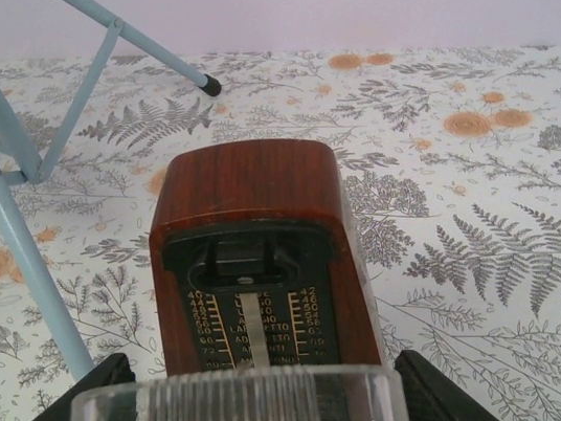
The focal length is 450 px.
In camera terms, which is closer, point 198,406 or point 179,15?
point 198,406

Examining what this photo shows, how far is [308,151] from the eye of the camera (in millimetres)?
95

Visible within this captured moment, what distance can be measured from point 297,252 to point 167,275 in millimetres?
27

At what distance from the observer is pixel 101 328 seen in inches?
12.03

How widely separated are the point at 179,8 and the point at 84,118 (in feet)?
0.624

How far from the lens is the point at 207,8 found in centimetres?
57.1

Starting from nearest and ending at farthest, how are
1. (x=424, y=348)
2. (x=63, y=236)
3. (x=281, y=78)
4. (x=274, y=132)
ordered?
(x=424, y=348) < (x=63, y=236) < (x=274, y=132) < (x=281, y=78)

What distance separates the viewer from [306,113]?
1.557 feet

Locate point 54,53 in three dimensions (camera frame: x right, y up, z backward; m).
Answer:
(-0.341, 0.236, -0.667)

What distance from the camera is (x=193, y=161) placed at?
0.095m

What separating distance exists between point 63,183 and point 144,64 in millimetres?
251

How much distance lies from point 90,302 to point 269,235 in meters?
0.284

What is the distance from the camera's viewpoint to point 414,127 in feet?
1.430

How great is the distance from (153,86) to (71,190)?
7.78 inches

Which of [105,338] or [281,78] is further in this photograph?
[281,78]

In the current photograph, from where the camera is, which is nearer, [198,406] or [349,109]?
[198,406]

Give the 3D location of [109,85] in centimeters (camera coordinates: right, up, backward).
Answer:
(-22.4, 16.3, -58.0)

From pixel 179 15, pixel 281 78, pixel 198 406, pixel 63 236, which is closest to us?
pixel 198 406

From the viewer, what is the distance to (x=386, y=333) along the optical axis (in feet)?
0.922

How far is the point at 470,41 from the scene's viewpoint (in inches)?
21.03

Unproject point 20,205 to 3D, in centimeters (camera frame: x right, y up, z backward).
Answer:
(-24.9, 0.5, -41.7)

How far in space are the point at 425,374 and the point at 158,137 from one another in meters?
0.438

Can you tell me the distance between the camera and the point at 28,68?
0.655m
